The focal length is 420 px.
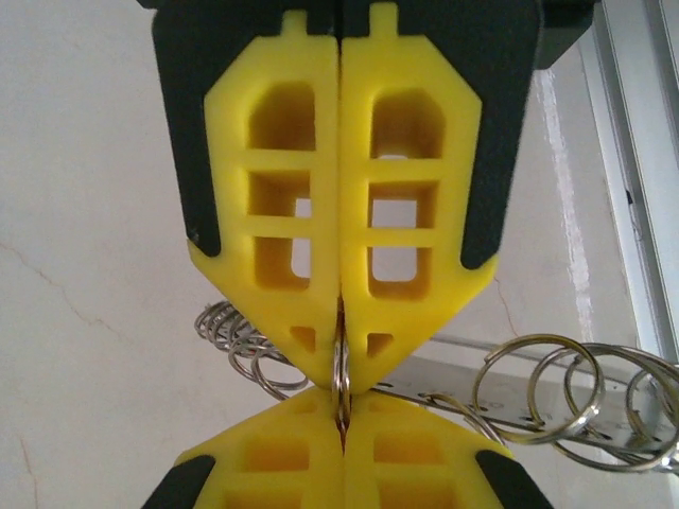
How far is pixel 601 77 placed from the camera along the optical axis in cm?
25.3

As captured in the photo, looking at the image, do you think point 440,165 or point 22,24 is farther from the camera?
point 22,24

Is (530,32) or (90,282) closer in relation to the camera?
(530,32)

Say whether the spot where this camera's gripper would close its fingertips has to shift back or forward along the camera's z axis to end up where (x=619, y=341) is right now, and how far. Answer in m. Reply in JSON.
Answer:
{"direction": "forward", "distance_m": 0.147}

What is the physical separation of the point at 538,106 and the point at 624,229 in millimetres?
90

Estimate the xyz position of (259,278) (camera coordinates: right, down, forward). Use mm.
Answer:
(-14, 4, 73)

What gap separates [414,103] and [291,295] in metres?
0.037

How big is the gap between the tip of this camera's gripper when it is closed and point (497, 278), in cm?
18.8

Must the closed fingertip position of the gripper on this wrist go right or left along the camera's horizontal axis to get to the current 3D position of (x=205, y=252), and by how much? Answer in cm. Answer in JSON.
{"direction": "left", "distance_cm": 2.4}

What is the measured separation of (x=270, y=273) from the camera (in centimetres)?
7.6

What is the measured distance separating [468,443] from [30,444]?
1.184ft

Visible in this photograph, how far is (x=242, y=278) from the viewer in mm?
72

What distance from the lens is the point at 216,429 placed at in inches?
10.95

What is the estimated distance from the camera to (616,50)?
25.3 centimetres

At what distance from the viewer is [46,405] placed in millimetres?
304

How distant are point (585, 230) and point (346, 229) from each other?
0.233 m

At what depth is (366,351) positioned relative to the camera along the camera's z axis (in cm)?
7.5

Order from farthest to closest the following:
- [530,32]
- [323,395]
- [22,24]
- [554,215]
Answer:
[22,24]
[554,215]
[323,395]
[530,32]

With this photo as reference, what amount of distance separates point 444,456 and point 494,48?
6.0cm

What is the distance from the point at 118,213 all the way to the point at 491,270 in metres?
0.305

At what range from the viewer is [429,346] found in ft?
0.851

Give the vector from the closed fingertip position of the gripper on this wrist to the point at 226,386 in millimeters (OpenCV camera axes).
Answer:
(-78, 54, 186)

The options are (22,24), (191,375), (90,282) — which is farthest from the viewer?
(22,24)

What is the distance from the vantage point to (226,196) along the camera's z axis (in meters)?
0.067

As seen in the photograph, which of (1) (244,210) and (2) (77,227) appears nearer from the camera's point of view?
(1) (244,210)

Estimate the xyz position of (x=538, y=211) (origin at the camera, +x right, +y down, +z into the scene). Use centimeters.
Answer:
(12.1, -2.6, 25.4)

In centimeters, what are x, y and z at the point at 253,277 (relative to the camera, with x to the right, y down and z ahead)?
(-1.5, 0.4, 7.2)
